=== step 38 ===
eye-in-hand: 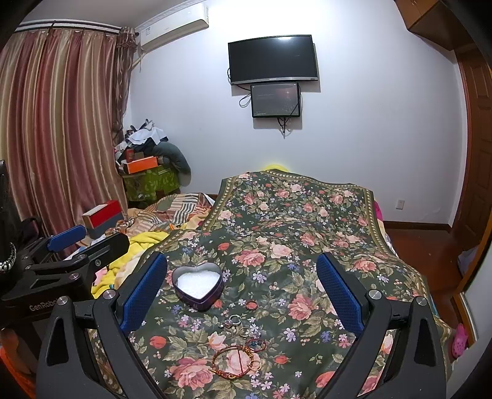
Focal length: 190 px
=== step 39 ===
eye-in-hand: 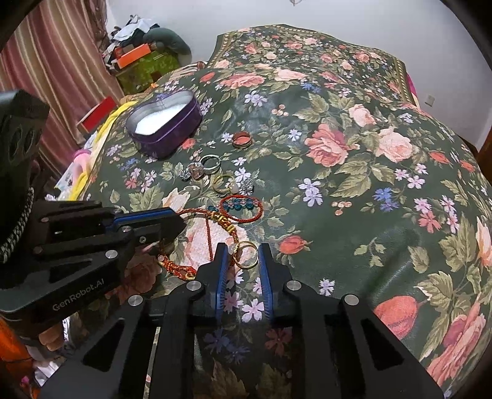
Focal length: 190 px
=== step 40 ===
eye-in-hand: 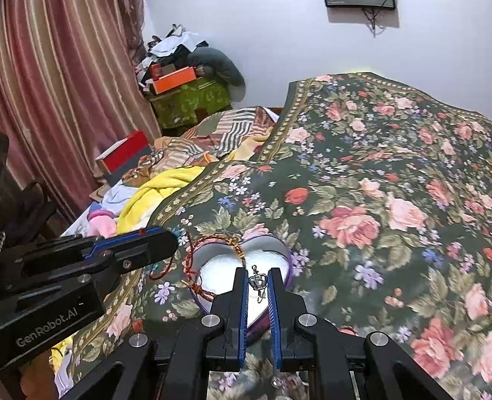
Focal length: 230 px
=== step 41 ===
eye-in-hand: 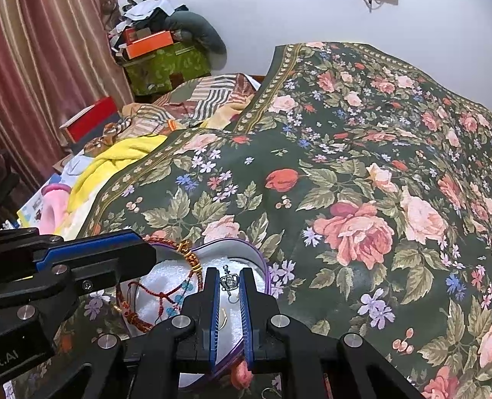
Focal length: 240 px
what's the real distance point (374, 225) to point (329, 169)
approximately 6.3 cm
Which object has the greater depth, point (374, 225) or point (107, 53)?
point (107, 53)
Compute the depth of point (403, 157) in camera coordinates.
approximately 26.1 cm
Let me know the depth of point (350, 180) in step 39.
approximately 13.3 cm
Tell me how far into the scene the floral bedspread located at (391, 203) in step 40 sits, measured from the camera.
approximately 23.6 cm
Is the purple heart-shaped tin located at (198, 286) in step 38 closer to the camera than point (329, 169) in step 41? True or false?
false
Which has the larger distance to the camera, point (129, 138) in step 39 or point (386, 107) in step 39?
point (129, 138) in step 39
